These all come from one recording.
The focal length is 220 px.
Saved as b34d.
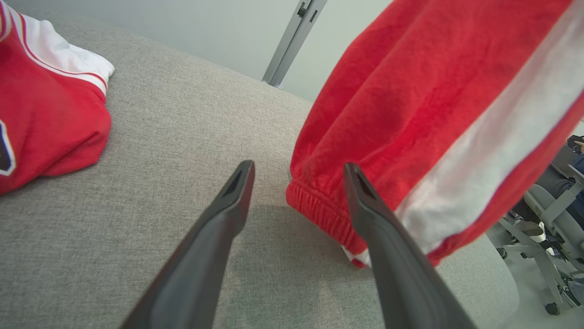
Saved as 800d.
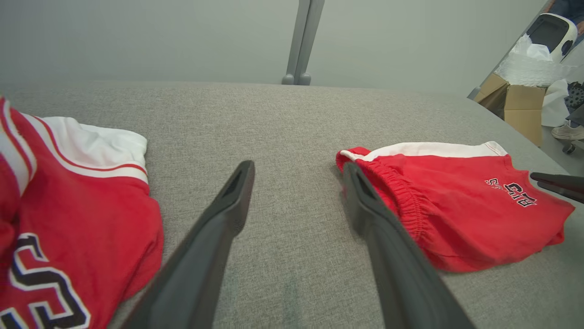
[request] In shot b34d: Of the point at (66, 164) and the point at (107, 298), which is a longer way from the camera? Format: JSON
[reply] {"answer": "point at (66, 164)"}
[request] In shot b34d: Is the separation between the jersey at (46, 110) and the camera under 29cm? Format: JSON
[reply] {"answer": true}
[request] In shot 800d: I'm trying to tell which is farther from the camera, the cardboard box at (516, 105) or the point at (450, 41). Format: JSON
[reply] {"answer": "cardboard box at (516, 105)"}
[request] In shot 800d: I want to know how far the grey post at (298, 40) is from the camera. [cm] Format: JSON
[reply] {"answer_cm": 58.3}
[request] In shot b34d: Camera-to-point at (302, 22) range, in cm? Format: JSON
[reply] {"answer_cm": 59.7}
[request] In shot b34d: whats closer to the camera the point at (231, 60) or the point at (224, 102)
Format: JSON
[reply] {"answer": "point at (224, 102)"}
